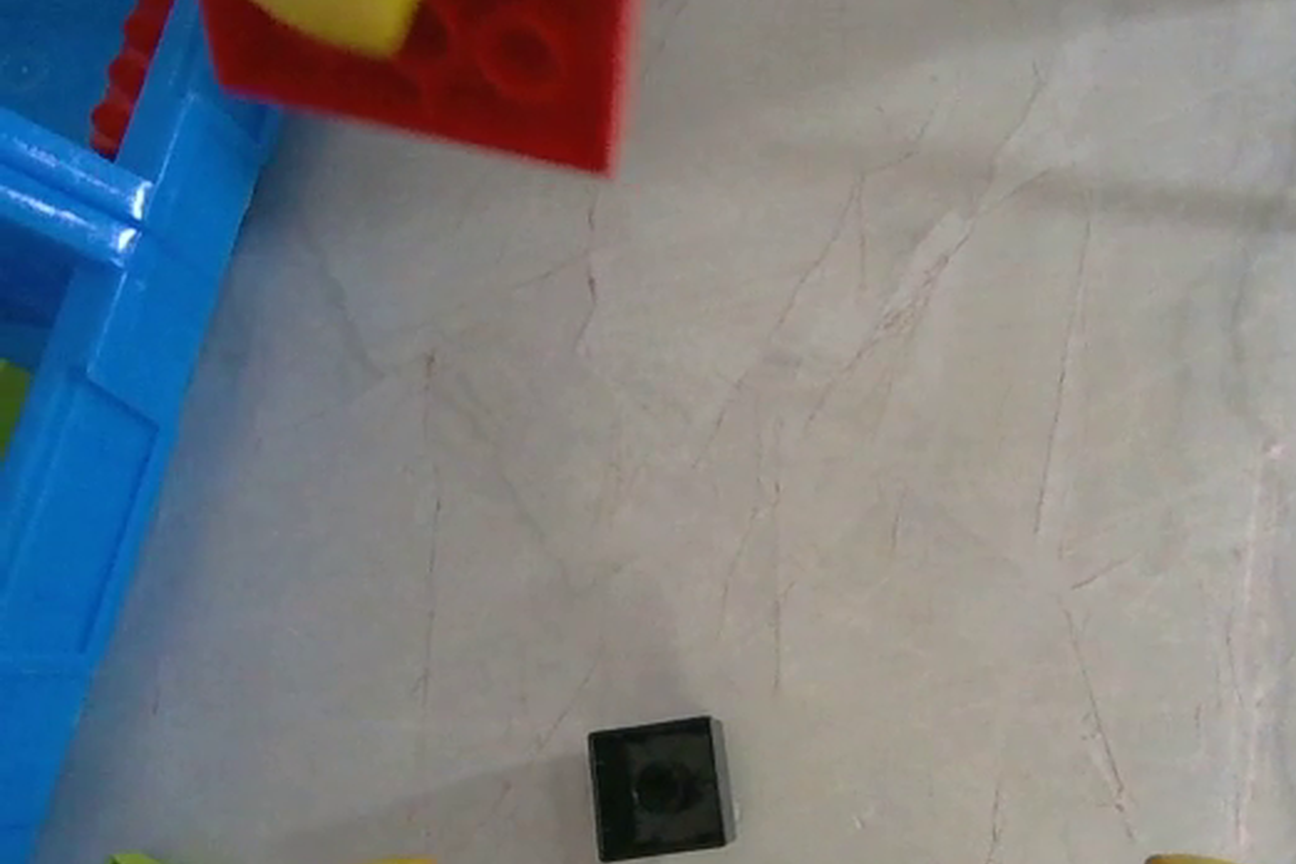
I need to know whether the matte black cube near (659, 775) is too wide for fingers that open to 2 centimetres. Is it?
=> yes
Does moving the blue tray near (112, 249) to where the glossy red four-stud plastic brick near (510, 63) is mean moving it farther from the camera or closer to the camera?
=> closer
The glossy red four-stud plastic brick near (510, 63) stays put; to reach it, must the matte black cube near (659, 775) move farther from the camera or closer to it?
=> closer
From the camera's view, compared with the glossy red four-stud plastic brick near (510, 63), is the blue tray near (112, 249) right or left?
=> left
